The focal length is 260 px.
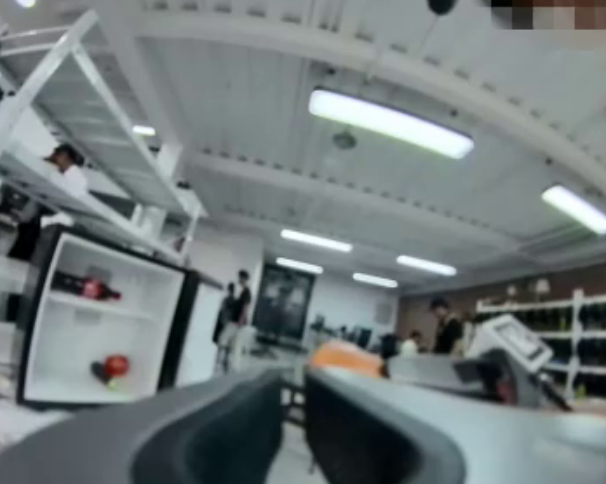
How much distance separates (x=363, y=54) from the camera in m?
1.380

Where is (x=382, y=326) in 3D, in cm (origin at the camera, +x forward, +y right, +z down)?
(528.4, 167.0, 177.5)

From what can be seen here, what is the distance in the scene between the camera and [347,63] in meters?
1.420

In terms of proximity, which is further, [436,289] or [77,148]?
[436,289]

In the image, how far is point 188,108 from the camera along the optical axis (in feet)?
7.665

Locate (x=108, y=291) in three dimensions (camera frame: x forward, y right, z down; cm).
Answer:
(68.5, -59.6, 15.6)

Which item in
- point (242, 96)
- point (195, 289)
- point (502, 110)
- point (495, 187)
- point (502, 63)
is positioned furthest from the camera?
point (495, 187)

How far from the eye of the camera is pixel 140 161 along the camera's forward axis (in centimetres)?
140.8

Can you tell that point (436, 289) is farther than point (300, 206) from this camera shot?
Yes

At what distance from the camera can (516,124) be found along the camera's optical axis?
1495 millimetres

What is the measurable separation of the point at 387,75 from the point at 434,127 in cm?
46.5

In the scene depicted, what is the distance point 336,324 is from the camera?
17.028 feet

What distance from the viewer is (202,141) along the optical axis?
2.884 metres

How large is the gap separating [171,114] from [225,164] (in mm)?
979

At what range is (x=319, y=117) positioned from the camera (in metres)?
2.198

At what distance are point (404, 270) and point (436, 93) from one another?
4.399 m

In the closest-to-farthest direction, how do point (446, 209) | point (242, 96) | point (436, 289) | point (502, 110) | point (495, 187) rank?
point (502, 110) → point (242, 96) → point (495, 187) → point (446, 209) → point (436, 289)

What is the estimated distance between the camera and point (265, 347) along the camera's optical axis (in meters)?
4.874

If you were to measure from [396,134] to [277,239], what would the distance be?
365.4cm

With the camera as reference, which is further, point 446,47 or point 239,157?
point 239,157

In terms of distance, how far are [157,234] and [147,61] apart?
1.586 m

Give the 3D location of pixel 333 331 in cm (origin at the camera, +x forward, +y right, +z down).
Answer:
(520.6, 63.1, 183.8)

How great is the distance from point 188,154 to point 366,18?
244.5 centimetres
